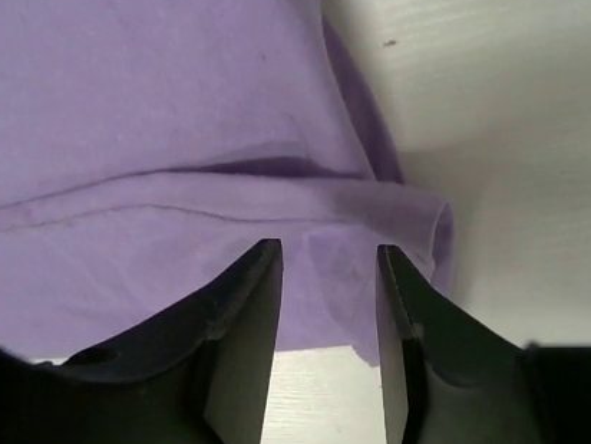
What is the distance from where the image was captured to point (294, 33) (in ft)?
0.603

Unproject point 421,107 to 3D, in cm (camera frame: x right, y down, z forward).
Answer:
(4.3, -3.9, 18.6)

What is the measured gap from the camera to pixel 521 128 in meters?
0.179

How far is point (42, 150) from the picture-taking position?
0.256 metres

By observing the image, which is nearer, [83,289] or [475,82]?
[475,82]

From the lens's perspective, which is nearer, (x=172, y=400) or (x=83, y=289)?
(x=172, y=400)

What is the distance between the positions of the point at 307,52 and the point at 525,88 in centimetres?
7.2

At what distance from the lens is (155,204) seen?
9.76 inches

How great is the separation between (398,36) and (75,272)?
0.209 metres

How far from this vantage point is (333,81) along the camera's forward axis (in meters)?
0.188

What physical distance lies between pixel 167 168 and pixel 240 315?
0.496 feet

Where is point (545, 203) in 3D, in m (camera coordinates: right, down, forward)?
(0.089, -0.006, 0.191)

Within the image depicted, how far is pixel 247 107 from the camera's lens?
0.209 m

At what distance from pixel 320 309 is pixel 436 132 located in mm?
96

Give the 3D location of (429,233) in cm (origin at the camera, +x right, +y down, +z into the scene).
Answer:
(4.9, 0.4, 20.1)

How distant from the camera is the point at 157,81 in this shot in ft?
0.708

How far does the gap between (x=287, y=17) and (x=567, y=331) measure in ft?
0.536

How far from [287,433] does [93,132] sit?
196mm

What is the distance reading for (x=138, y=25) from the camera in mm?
204

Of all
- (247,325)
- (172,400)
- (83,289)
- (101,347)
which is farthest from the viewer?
(83,289)

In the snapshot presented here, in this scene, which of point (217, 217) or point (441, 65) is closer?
point (441, 65)

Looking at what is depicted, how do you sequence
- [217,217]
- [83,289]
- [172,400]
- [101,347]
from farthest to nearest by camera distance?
[83,289]
[217,217]
[101,347]
[172,400]

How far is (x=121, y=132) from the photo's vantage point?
0.775 ft
